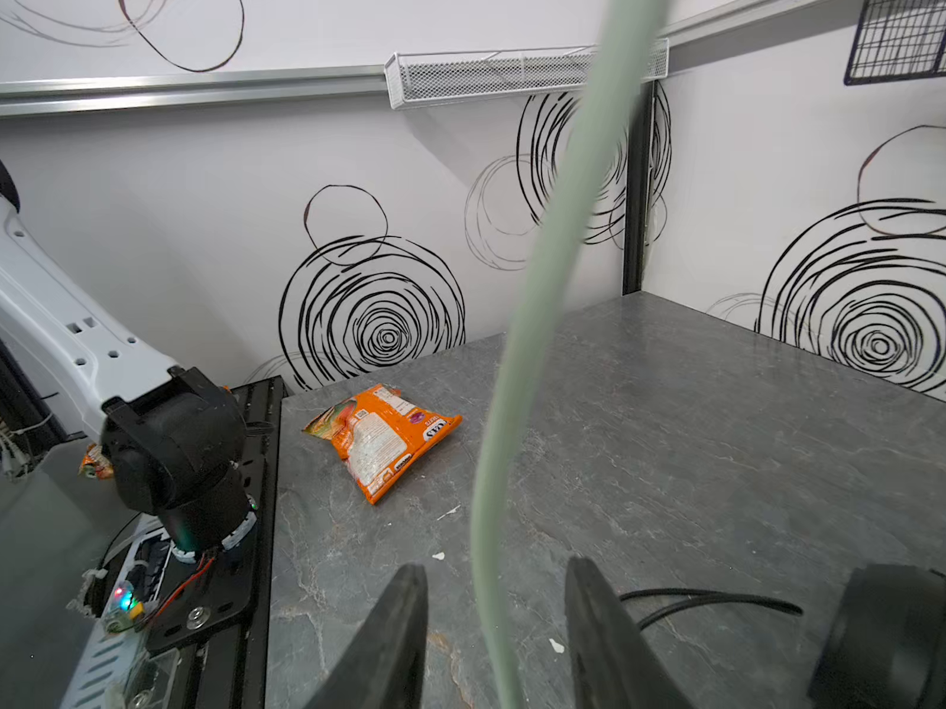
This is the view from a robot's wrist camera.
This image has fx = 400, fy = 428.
(1) How far am I from the black headphones at <927, 643>, measured at the fingertips (cm)? Reply in plain English.
Solution: 22 cm.
